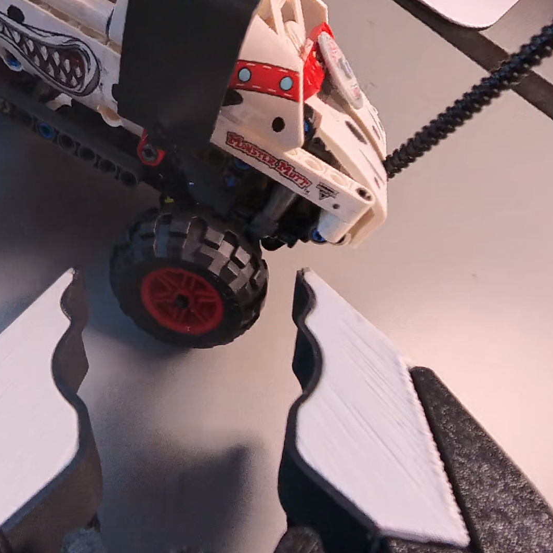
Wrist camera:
How much more distant from the viewpoint is the spot at [434, 361] than the spot at [311, 396]?
Options: 2.2 in | 4.5 in
=> 4.5 in
What's the camera depth reading for the spot at [337, 512]?
Options: 2.6 in | 1.3 in
=> 2.6 in
Which of these is closer to the viewer: the spot at [156, 290] or the spot at [548, 167]?
Options: the spot at [156, 290] | the spot at [548, 167]
=> the spot at [156, 290]
Find the distance between the spot at [66, 386] and the camera.
Options: 1.9 in | 3.3 in | 1.1 in | 0.6 in
=> 3.3 in
